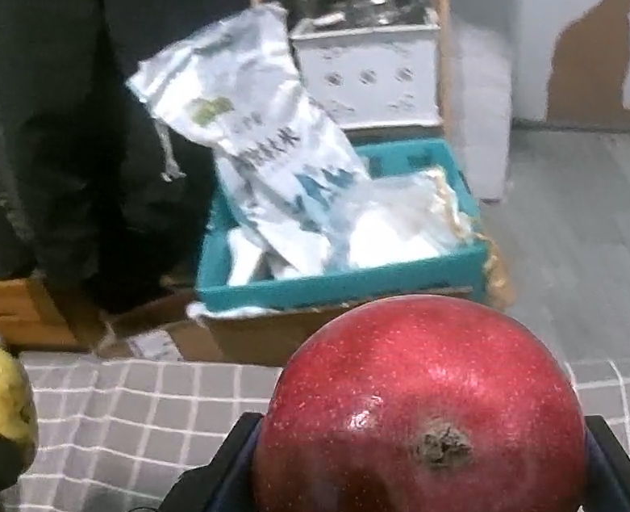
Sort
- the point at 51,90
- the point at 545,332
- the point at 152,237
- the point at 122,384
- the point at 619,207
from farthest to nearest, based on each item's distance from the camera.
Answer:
the point at 619,207 → the point at 545,332 → the point at 152,237 → the point at 51,90 → the point at 122,384

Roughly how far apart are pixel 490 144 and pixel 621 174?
500mm

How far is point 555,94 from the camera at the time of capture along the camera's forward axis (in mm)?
1458

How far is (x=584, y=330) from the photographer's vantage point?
84.8 cm

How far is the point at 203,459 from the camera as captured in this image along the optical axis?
1.263ft

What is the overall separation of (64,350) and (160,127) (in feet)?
2.330

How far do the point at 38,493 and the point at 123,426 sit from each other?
109mm

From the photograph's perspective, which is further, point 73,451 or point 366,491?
point 73,451

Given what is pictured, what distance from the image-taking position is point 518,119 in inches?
60.63

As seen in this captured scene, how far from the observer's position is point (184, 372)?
0.440 metres

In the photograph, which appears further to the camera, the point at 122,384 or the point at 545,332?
the point at 545,332

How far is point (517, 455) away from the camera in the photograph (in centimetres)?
7.7

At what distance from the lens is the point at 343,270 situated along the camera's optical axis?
0.594 meters

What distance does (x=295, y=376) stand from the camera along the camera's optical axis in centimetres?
9.8

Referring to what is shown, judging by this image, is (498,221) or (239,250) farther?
(498,221)

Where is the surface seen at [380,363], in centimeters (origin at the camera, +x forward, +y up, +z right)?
(8.9, -1.9, 1.2)

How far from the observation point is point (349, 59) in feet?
2.336

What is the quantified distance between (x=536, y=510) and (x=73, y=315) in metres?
1.075

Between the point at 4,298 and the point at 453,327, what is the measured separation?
1.134m

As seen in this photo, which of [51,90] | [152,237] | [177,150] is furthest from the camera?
[152,237]

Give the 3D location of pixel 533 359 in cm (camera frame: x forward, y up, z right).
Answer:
(9.0, -2.0, 4.3)

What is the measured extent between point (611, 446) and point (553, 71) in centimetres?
163.5

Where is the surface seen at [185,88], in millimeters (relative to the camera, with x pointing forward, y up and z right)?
(555, 196, -158)
